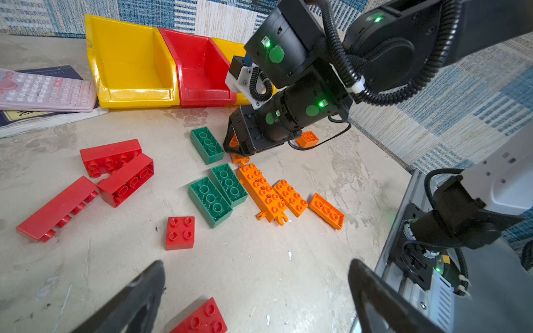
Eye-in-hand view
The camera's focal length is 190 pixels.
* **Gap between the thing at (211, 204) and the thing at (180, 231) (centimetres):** 1.5
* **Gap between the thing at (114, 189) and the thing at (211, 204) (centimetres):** 5.5
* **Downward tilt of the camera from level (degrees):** 44
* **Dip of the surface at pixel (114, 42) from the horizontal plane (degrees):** 88
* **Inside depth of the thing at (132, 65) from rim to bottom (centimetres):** 7.7
